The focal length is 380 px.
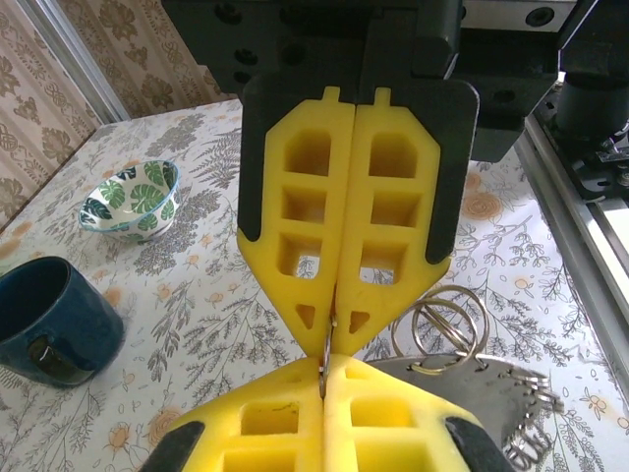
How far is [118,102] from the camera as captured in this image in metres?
0.79

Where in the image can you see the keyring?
(442, 319)

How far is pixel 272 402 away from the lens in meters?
0.07

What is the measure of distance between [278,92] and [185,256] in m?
0.37

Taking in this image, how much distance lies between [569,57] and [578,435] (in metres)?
0.30

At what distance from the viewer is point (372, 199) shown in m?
0.09

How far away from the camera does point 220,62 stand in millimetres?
109

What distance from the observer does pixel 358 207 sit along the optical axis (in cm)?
8.6

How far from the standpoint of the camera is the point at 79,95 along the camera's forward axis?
734 millimetres

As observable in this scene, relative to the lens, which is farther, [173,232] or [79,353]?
[173,232]

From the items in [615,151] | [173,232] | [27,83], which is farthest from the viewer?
[27,83]

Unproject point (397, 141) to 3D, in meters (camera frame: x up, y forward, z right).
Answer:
(0.021, 0.086, 0.018)

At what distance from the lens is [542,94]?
0.11 meters

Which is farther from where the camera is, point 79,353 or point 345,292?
point 79,353

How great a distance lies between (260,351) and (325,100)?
0.27 m

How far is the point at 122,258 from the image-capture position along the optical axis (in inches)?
17.67

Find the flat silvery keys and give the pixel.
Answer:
(491,388)

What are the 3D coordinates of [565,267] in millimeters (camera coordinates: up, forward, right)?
(-25, 306, 200)

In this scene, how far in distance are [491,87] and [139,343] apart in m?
0.36
